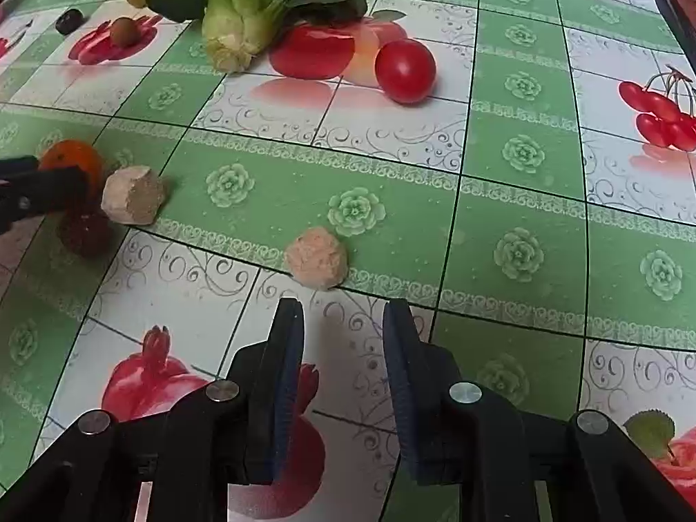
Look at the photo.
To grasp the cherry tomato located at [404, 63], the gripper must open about 1 inch.
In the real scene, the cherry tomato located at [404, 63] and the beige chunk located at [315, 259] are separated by 4 inches, point to point.
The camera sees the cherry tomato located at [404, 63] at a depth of 7 inches.
